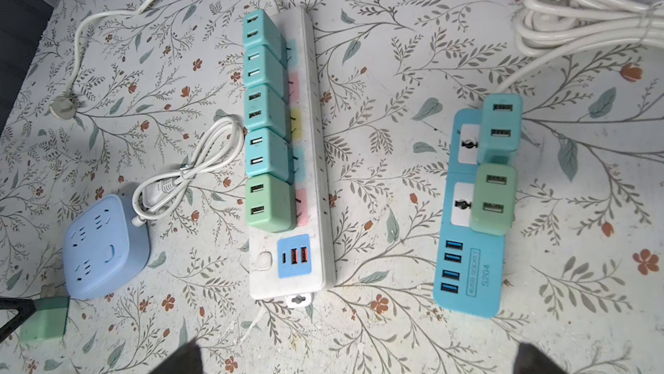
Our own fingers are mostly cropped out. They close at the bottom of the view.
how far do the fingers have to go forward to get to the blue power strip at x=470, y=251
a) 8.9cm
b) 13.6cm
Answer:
b)
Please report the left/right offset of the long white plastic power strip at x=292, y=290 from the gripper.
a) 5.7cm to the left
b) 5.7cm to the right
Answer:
a)
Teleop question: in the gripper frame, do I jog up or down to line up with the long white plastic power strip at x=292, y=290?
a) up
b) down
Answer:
b)
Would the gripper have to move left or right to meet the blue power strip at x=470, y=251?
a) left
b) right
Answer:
b)
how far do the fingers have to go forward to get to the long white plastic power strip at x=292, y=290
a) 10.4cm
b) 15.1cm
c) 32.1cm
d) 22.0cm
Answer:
b)
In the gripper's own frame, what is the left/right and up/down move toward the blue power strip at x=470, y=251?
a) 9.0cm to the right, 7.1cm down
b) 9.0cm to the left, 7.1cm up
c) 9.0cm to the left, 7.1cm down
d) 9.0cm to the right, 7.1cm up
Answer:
a)
